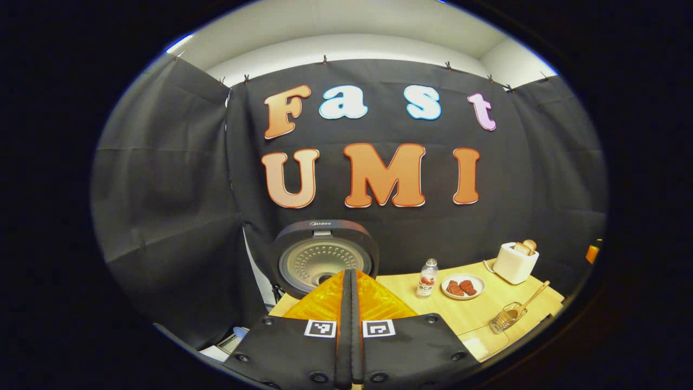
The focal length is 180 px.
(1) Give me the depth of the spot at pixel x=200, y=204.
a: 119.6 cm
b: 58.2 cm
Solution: b: 58.2 cm
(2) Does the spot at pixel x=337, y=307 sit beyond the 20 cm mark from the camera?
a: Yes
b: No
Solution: b: No
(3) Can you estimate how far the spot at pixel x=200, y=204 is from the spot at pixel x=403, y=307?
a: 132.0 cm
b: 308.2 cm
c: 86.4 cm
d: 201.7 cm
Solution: c: 86.4 cm
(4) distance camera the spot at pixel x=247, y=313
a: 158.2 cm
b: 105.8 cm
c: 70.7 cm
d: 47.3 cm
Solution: c: 70.7 cm
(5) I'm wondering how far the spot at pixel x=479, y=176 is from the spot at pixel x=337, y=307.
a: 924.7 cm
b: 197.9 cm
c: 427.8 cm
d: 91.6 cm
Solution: d: 91.6 cm
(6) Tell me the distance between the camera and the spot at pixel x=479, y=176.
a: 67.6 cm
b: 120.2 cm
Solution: a: 67.6 cm
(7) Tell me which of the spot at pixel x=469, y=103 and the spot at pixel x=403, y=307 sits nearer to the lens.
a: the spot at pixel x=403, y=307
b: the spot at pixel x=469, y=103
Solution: a: the spot at pixel x=403, y=307
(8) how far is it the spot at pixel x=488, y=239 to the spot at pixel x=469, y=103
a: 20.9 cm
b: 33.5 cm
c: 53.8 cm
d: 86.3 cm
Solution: d: 86.3 cm
